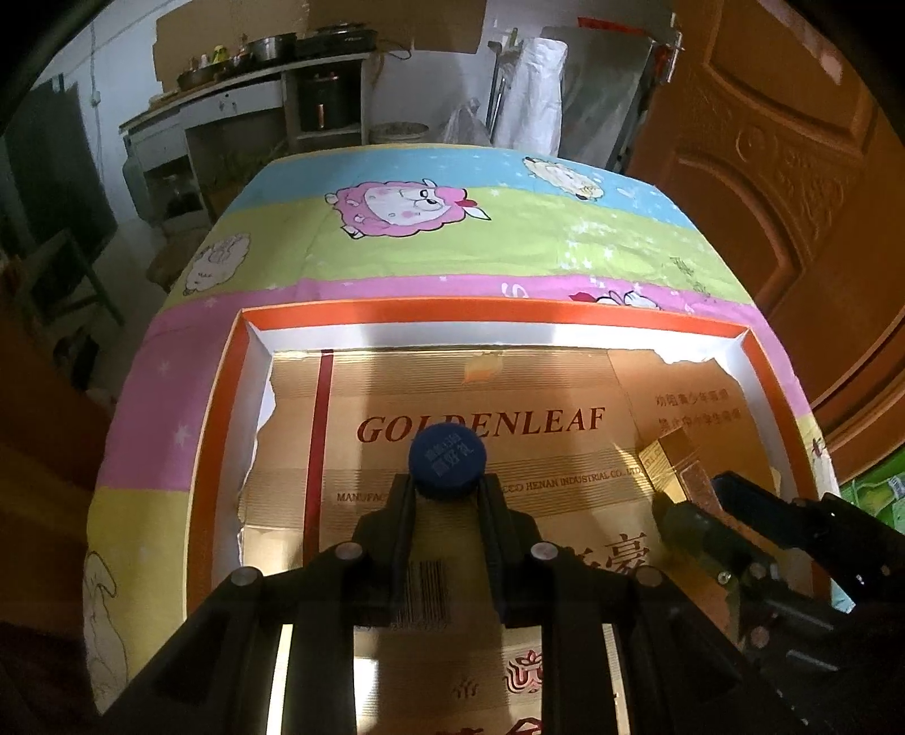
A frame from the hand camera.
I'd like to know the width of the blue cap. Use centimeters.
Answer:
2.7cm
